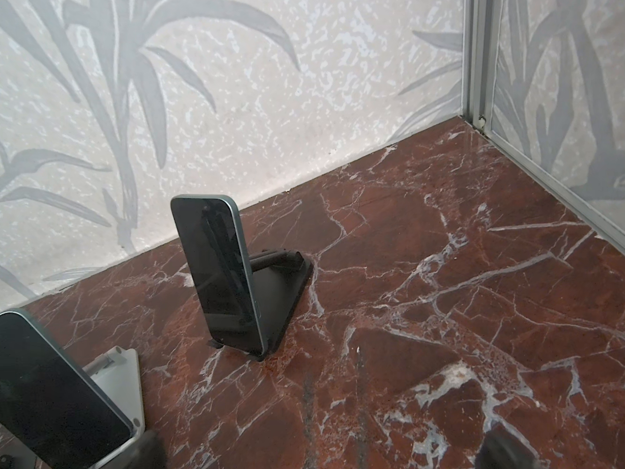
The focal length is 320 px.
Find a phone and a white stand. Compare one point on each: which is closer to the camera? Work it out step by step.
Phone: at (12, 369), depth ≈ 25.9 cm
White stand: at (112, 371), depth ≈ 36.7 cm
Compare the depths: 25.9 < 36.7
Closer: phone
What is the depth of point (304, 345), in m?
0.321
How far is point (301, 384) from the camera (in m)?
0.298
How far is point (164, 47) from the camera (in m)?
0.382
